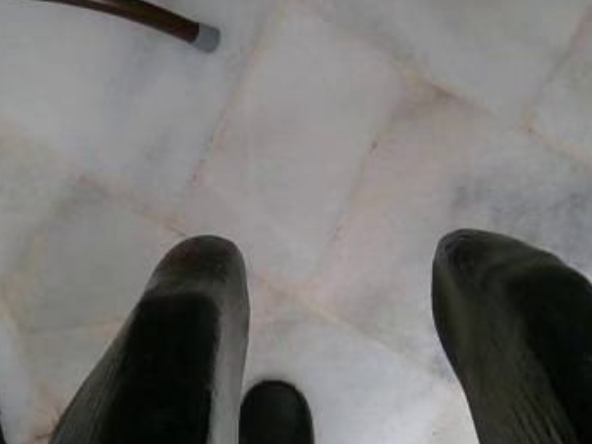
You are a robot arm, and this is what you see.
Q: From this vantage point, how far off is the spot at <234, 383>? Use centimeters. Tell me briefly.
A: The camera is separated from the spot at <234, 383> by 7.6 centimeters.
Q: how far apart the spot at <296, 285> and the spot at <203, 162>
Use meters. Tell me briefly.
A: Taking depth into account, the spot at <296, 285> and the spot at <203, 162> are 0.153 meters apart.
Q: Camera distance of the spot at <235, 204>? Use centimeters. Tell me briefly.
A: The distance from the camera to the spot at <235, 204> is 68.1 centimeters.
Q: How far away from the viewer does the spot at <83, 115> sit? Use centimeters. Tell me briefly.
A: The estimated depth of the spot at <83, 115> from the camera is 69.4 centimeters.
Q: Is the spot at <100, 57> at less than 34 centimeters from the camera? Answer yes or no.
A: no
